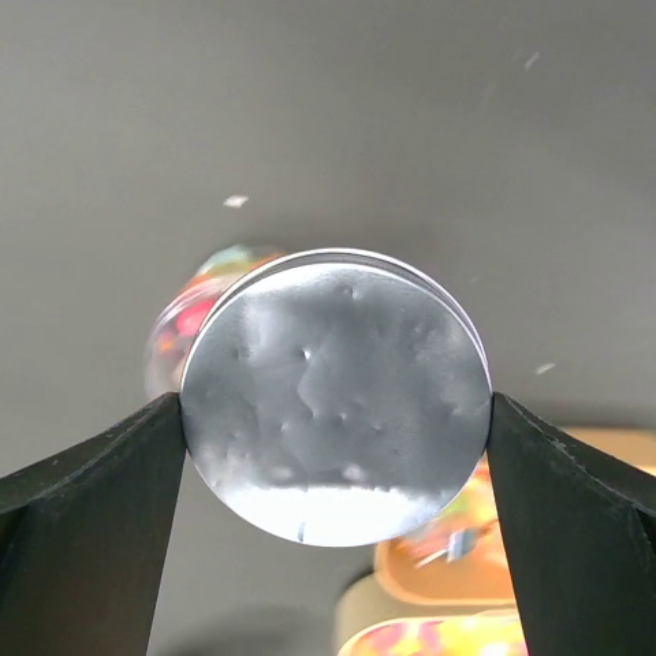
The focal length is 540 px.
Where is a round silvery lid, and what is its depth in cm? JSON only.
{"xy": [335, 395], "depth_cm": 13.4}
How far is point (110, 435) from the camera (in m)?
0.109
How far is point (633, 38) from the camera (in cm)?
22.8
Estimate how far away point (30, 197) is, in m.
0.237
